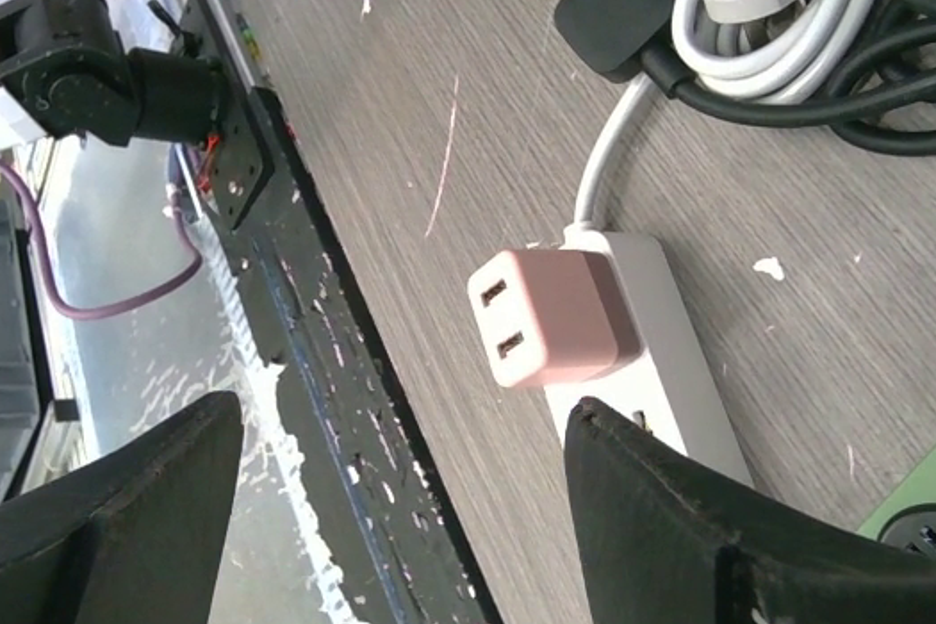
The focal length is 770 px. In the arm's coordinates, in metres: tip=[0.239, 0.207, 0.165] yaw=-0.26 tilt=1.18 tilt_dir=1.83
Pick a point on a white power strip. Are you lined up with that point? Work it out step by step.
White power strip: at (656, 389)
Where the gripper would land, going straight down: (771, 392)
Gap right in the picture ≈ -0.024 m
Gap up in the picture ≈ 0.001 m
Picture right, in the arm's axes = (cos(yaw), sin(yaw)) = (cos(-0.26), sin(-0.26)) = (0.966, -0.257)
Picture up, in the arm's axes = (-sin(yaw), cos(yaw)) = (0.257, 0.966)
Move = gap right × picture right + gap up × picture up = -0.024 × (0.966, -0.257) + 0.001 × (0.257, 0.966) = (-0.023, 0.007) m
Goal = tip + move = (0.239, 0.207) + (-0.023, 0.007) = (0.216, 0.214) m
Distance to move = √((-0.023)² + 0.007²) = 0.024 m
Lined up (within 0.02 m)? 0.024 ≥ 0.02, so no
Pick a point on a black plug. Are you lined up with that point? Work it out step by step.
Black plug: at (614, 9)
Where the gripper would land, going straight down: (771, 392)
Gap right in the picture ≈ -0.031 m
Gap up in the picture ≈ 0.126 m
Picture right, in the arm's axes = (cos(yaw), sin(yaw)) = (cos(-0.26), sin(-0.26)) = (0.966, -0.257)
Picture up, in the arm's axes = (-sin(yaw), cos(yaw)) = (0.257, 0.966)
Move = gap right × picture right + gap up × picture up = -0.031 × (0.966, -0.257) + 0.126 × (0.257, 0.966) = (0.002, 0.130) m
Goal = tip + move = (0.239, 0.207) + (0.002, 0.130) = (0.241, 0.337) m
Distance to move = √(0.002² + 0.130²) = 0.130 m
Lined up (within 0.02 m)? 0.130 ≥ 0.02, so no
